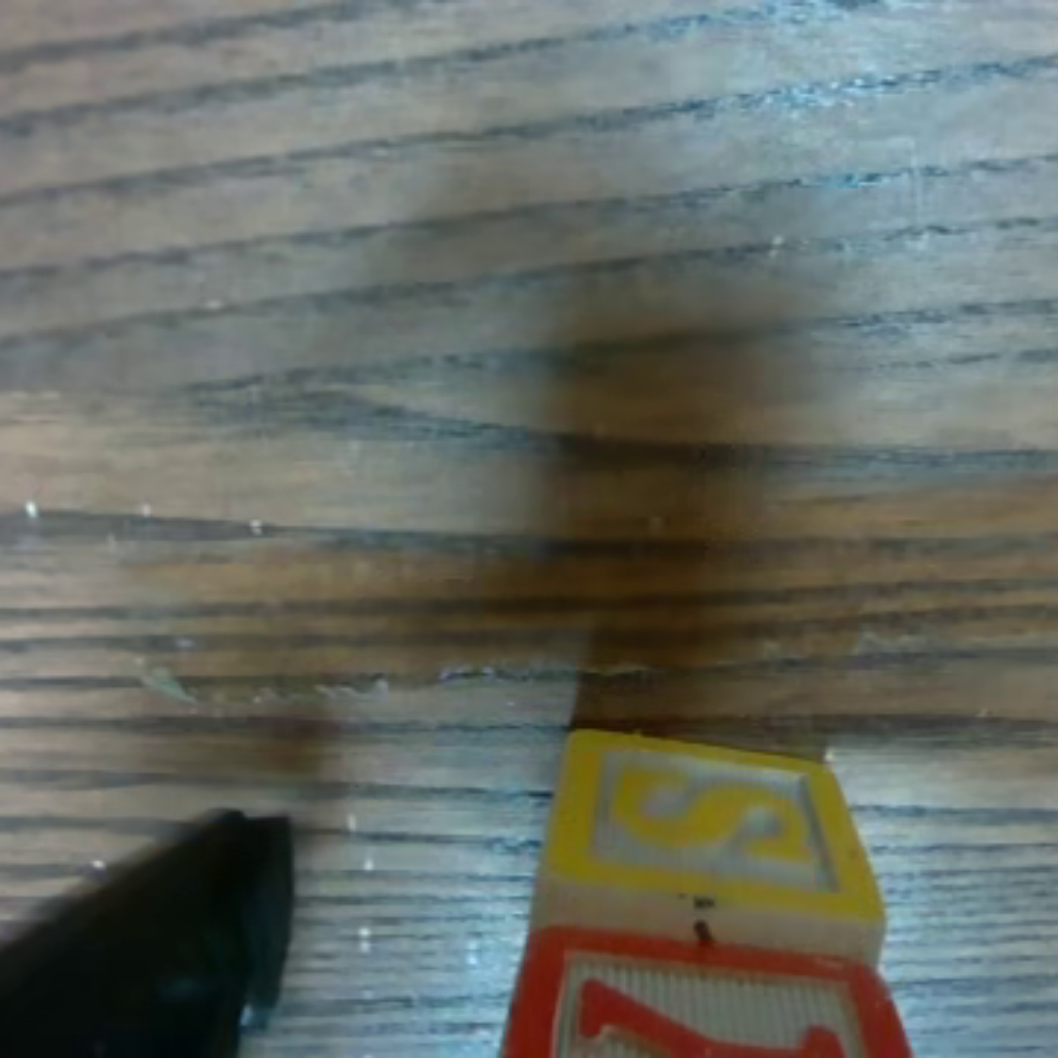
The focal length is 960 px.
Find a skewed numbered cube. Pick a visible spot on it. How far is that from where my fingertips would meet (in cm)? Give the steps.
Where the fingertips would meet: pixel (663, 869), depth ≈ 9.5 cm
Skewed numbered cube: pixel (706, 850), depth ≈ 8.8 cm
Forward = object depth − fingertip depth = 8.8 − 9.5 = -0.7 cm
Right of the fingertips ≈ 0.4 cm
Down from the fingertips ≈ -0.4 cm
Distance = √(forward² + right² + down²) = √((-0.7)² + 0.4² + (-0.4)²) = 0.9 cm
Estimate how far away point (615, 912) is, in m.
0.080
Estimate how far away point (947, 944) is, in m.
0.115
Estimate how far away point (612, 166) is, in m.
0.096
